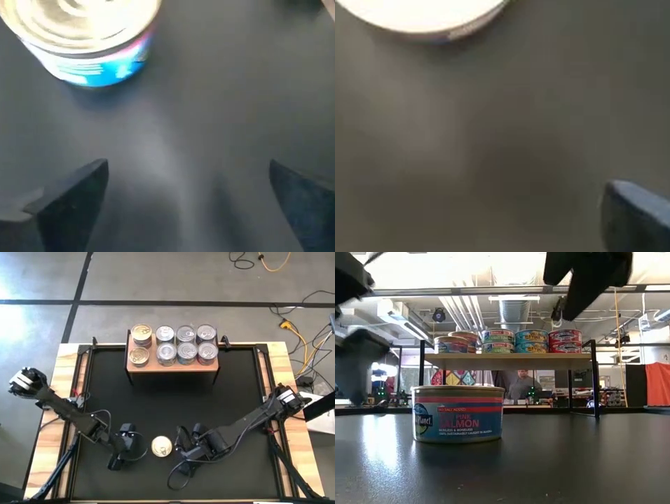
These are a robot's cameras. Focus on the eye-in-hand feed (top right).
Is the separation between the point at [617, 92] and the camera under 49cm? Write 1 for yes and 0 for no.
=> 1
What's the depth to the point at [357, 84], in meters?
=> 0.22m
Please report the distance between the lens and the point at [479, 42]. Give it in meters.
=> 0.22m
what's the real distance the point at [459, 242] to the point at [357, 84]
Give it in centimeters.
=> 8cm
